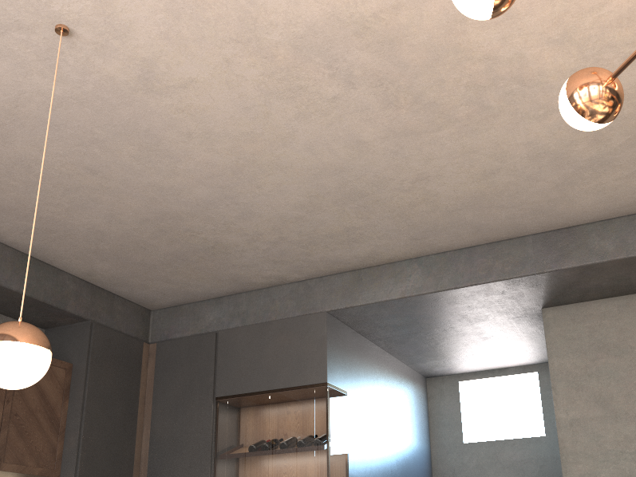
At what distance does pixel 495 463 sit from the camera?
6695 millimetres

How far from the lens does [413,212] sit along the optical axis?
15.1ft

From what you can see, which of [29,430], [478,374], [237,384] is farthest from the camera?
[478,374]

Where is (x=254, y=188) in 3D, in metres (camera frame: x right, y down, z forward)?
(-0.38, -0.30, 4.31)

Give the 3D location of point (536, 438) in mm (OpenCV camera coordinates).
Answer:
(2117, 1929, 6613)

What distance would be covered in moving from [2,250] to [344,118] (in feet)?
8.99

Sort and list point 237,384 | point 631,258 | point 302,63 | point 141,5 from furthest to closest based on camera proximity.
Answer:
point 237,384
point 631,258
point 302,63
point 141,5

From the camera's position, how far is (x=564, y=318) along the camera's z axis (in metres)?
5.30

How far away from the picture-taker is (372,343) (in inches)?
242

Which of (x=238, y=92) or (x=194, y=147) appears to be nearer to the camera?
(x=238, y=92)

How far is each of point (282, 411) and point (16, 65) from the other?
10.1 ft

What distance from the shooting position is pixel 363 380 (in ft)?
19.0

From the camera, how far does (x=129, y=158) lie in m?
4.00

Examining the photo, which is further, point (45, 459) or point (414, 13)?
point (45, 459)

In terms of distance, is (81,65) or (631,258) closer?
(81,65)

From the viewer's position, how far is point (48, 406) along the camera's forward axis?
5163mm

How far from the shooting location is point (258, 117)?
3657 mm

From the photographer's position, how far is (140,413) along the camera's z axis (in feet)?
19.0

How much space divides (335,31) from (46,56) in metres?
1.28

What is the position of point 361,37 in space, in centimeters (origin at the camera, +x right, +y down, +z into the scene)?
(19, -86, 313)

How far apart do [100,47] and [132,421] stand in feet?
11.3

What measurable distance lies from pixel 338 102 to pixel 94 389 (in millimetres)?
3170

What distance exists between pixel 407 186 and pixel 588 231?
4.52 ft
